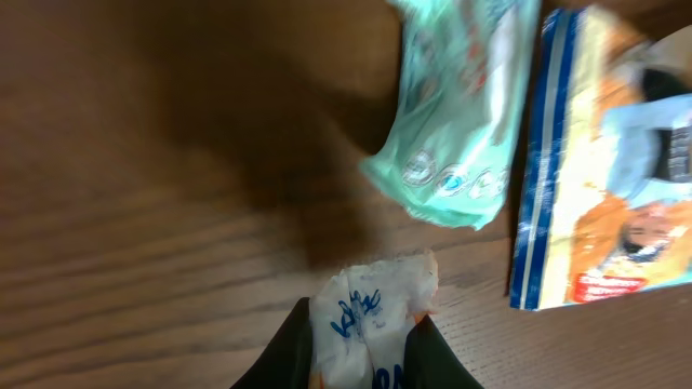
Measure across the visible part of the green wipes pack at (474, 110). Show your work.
True size ≈ 5.0 cm
Edges: (399, 97), (519, 118)
Size in the image = √((519 - 399)² + (118 - 97)²) = 122 px
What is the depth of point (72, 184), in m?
0.145
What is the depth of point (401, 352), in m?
0.070
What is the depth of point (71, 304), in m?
0.151
